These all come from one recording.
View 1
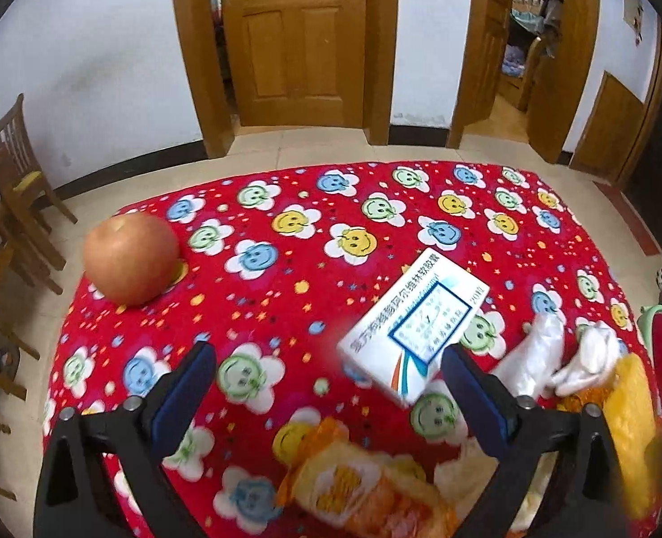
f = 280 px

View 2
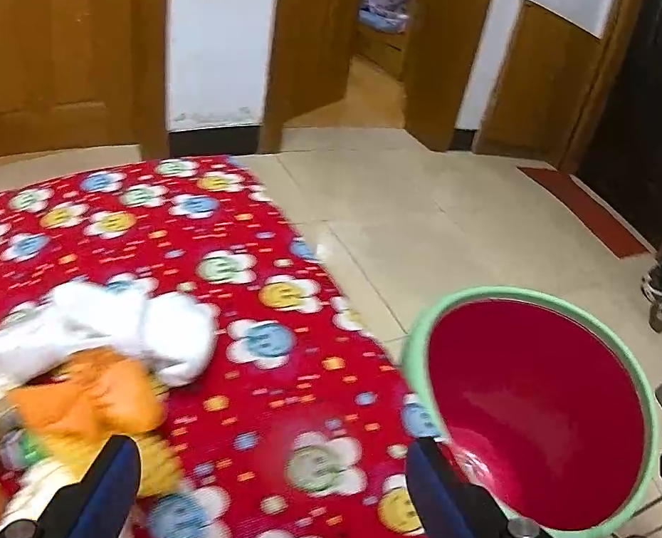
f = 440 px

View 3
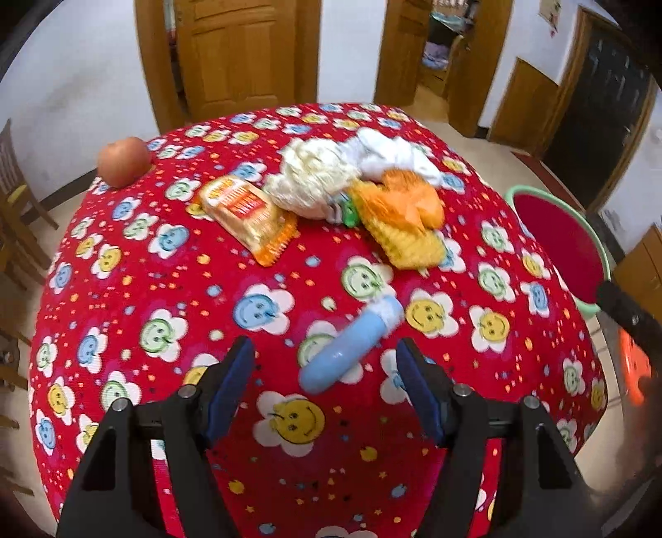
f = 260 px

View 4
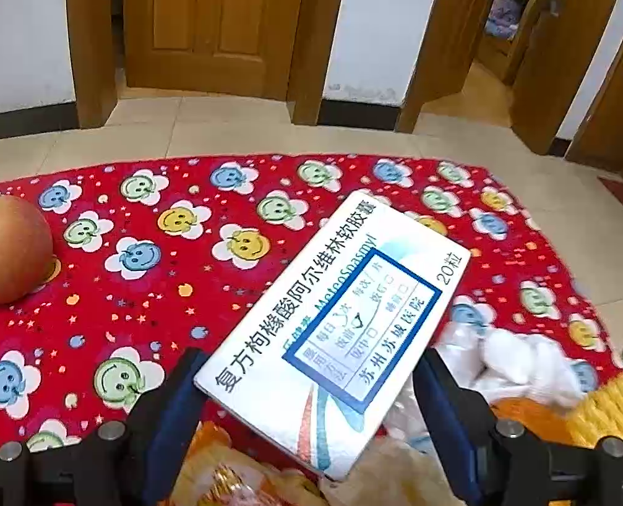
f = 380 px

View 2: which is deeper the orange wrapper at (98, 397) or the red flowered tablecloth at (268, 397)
the red flowered tablecloth
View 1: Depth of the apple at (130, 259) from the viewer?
146mm
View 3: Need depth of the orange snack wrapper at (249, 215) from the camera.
177mm
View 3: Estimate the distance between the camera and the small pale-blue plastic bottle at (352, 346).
123mm
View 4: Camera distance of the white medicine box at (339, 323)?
109mm
